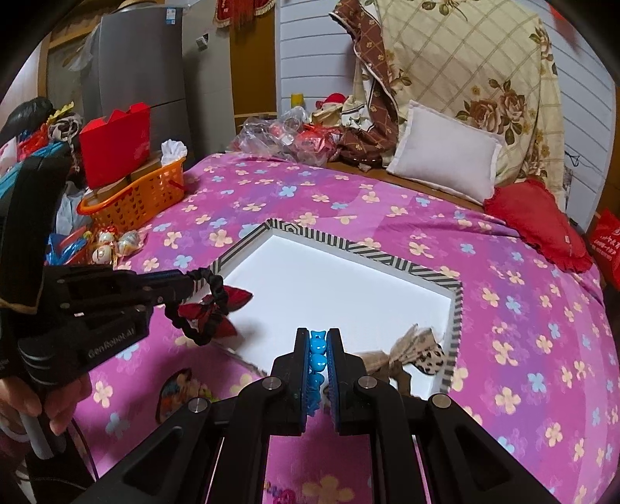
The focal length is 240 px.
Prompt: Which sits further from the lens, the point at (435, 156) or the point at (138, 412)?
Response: point at (435, 156)

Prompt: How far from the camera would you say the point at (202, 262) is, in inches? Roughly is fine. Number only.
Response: 15

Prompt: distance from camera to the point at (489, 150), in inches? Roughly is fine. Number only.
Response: 25

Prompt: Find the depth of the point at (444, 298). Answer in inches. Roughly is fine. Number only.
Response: 12

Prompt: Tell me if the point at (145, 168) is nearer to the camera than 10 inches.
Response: no

